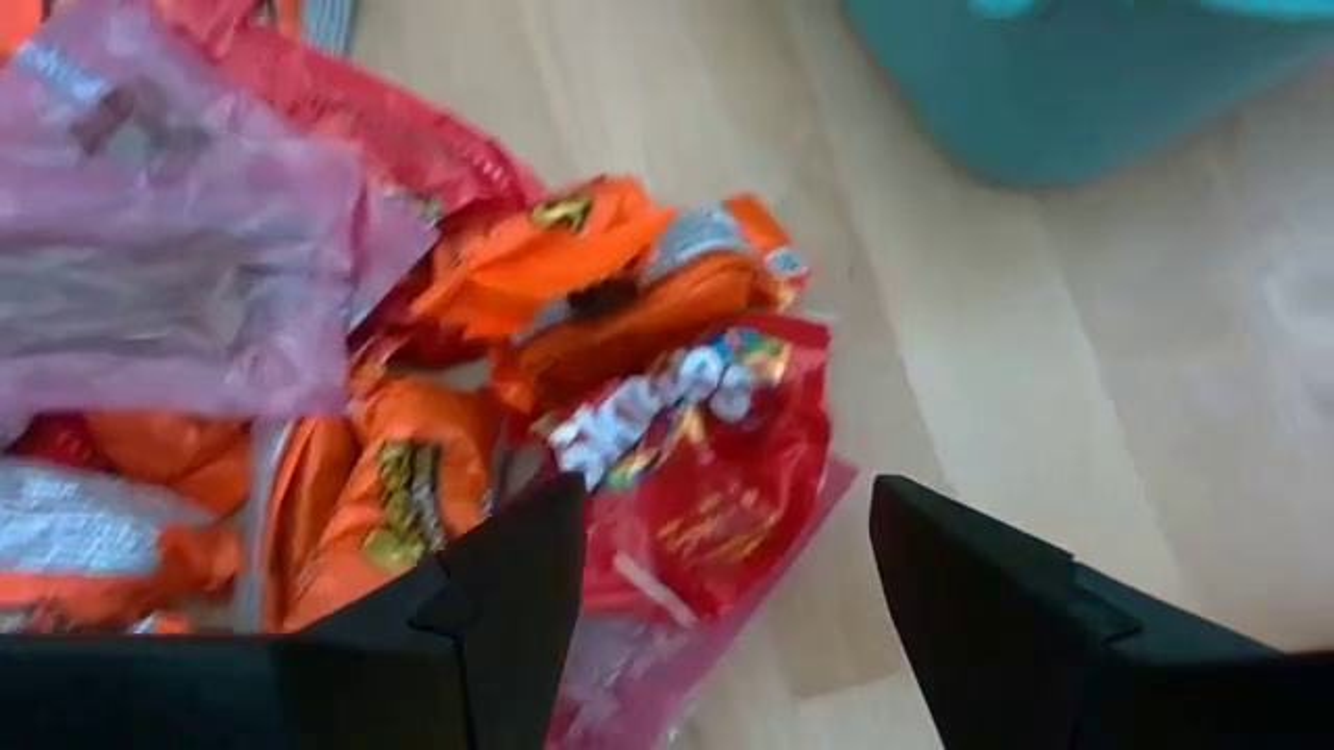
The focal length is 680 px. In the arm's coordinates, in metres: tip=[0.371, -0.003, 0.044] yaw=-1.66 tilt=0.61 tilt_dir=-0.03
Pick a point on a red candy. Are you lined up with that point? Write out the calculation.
Red candy: pixel (699, 469)
Spot straight below the gripper: (731, 503)
Gap right in the picture ≈ -0.006 m
Gap up in the picture ≈ 0.007 m
Picture right, in the arm's axes = (cos(yaw), sin(yaw)) = (cos(-1.66), sin(-1.66)) = (-0.089, -0.996)
Picture up, in the arm's axes = (-sin(yaw), cos(yaw)) = (0.996, -0.089)
Move = gap right · picture right + gap up · picture up = -0.006 · (-0.089, -0.996) + 0.007 · (0.996, -0.089) = (0.008, 0.005) m
New position = tip + move = (0.371, -0.003) + (0.008, 0.005) = (0.379, 0.002) m
Distance to move = √(0.008² + 0.005²) = 0.009 m
Lined up (within 0.02 m)? 0.009 < 0.02, so yes
